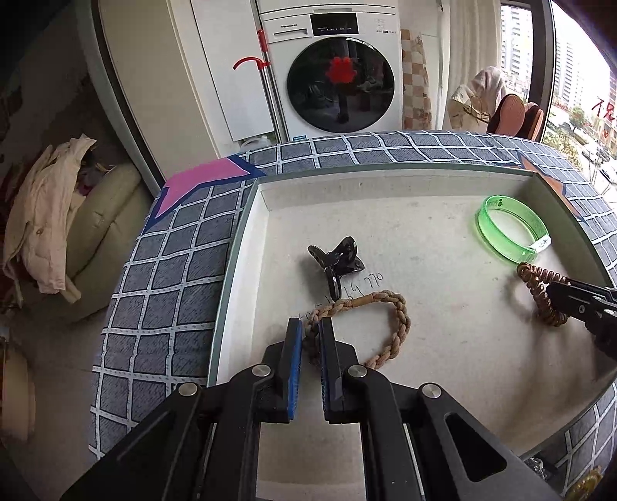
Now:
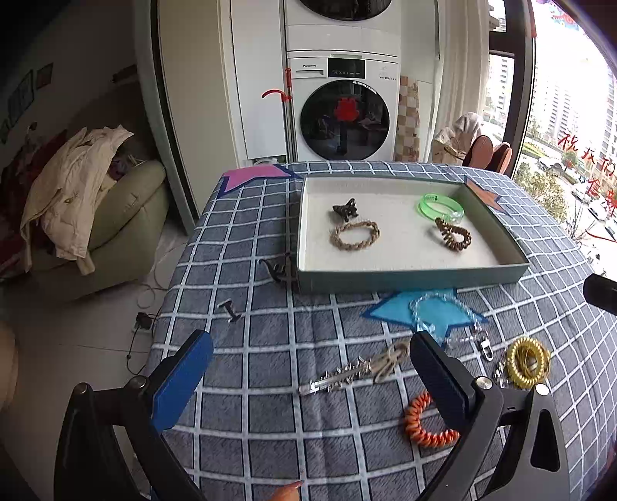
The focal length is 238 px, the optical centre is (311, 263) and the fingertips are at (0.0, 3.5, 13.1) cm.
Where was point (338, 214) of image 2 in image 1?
[319, 269]
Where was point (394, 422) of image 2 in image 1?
out of view
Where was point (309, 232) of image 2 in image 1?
[256, 320]
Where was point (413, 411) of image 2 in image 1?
out of view
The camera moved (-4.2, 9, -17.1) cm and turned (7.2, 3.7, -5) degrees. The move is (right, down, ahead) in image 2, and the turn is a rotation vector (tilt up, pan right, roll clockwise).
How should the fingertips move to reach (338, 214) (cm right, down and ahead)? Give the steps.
In image 1: (319, 269)
Lens distortion: small
With the camera's turn undone = (319, 269) rotated by (-7.2, -3.7, 5) degrees = (302, 299)
Disparity in y = 299 - 214 = 85 px
Pixels from centre = 299 - 263 = 36 px
Depth = (focal length * move down - pixels from centre * move ahead) / disparity = (238 * 9 - 36 * (-17.1)) / 85 = (2142 - (-615.6)) / 85 = 2757.6 / 85 = 32.4 cm
Right of the camera ≈ 3.8 cm
Down from the camera ≈ -6.9 cm
From the fingertips = (right, down, depth) - fingertips = (3.8, -6.9, 32.4) - (0.0, 3.5, 13.1) = (3.8, -10.4, 19.3) cm
Between the fingers? no
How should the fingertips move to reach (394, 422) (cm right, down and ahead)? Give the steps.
In image 1: out of view, so can't triangulate
Estimated depth ≈ 14.5 cm
Right of the camera ≈ 6.4 cm
Down from the camera ≈ 12.3 cm
From the fingertips = (right, down, depth) - fingertips = (6.4, 12.3, 14.5) - (0.0, 3.5, 13.1) = (6.4, 8.8, 1.4) cm
Between the fingers? no
